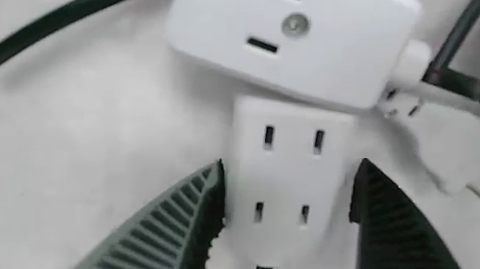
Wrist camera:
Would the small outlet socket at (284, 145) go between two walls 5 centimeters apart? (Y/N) Y
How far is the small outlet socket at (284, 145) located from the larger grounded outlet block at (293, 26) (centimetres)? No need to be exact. 3
